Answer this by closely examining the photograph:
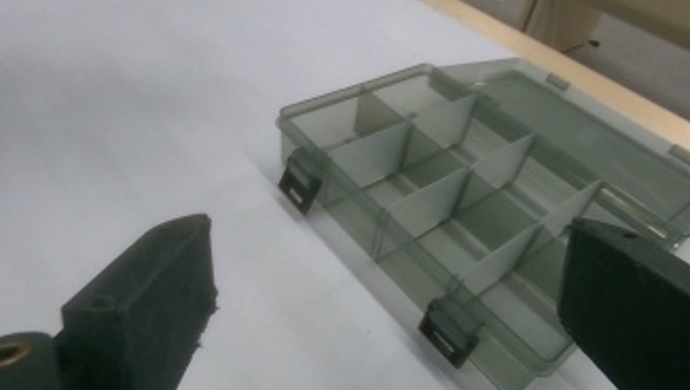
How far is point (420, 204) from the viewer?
0.243 metres

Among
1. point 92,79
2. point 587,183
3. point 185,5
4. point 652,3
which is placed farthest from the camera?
point 652,3

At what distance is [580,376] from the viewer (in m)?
0.220

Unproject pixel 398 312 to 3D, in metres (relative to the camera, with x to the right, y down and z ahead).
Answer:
(0.027, 0.060, 0.232)

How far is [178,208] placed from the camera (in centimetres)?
26.4

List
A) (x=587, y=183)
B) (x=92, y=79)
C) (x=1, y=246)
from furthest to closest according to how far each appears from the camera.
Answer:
1. (x=92, y=79)
2. (x=587, y=183)
3. (x=1, y=246)

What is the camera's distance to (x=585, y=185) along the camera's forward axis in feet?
0.891

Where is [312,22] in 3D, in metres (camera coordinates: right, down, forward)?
(-0.032, -0.169, 0.456)

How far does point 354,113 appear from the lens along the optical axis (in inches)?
12.37

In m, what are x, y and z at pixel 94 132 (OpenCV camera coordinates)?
(-0.165, -0.041, 0.302)

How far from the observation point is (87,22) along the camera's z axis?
0.401 metres

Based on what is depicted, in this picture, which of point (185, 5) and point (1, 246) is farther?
point (185, 5)

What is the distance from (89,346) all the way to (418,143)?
9.38 inches

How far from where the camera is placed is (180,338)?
0.079m

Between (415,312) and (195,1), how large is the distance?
15.03 inches

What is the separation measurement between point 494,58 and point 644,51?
210.4 centimetres

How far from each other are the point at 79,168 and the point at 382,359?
0.211 meters

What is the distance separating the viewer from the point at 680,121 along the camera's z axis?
0.441m

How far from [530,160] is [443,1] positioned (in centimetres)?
36.9

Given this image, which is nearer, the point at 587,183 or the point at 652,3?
the point at 587,183

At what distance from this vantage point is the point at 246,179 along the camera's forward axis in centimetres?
28.8

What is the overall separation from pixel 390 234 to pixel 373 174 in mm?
71

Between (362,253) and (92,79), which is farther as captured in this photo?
(92,79)
